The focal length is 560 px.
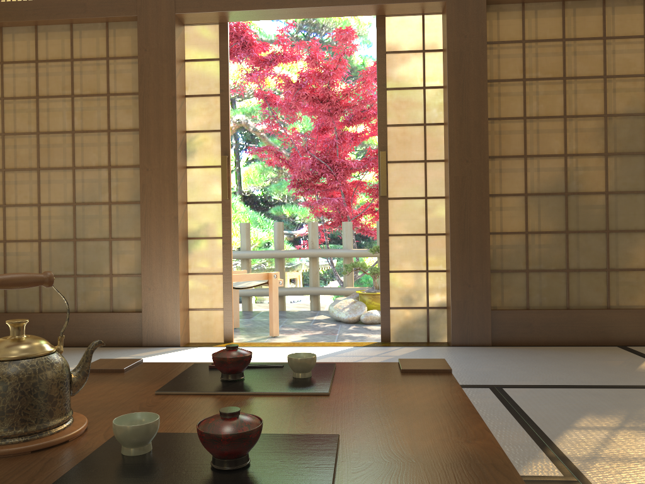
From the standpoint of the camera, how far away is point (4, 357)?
954mm

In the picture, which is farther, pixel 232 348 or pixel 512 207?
pixel 512 207

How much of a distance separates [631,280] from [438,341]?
4.24 ft

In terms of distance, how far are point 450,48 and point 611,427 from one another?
98.1 inches

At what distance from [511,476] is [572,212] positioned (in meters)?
3.18

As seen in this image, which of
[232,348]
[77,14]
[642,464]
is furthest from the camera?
[77,14]

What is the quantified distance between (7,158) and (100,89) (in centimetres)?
82

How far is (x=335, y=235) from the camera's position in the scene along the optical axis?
33.0ft

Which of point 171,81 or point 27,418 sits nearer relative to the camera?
point 27,418

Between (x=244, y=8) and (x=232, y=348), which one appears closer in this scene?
(x=232, y=348)

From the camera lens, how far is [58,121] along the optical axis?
3886mm

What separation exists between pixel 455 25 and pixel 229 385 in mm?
3052

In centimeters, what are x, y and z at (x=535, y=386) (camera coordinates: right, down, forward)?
(98, 67, 259)

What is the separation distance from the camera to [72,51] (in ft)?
12.7

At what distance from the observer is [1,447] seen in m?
0.92

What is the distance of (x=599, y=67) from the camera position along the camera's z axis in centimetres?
362

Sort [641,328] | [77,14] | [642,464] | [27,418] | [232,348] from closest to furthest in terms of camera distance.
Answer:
[27,418], [232,348], [642,464], [641,328], [77,14]

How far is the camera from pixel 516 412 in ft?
7.21

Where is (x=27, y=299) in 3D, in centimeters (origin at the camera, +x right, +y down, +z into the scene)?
(-206, 40, 390)

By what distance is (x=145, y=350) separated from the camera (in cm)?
359

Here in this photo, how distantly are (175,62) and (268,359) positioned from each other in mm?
2051

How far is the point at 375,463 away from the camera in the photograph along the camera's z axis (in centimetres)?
86

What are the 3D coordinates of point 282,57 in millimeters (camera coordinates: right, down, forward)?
(-504, -2332, 7045)
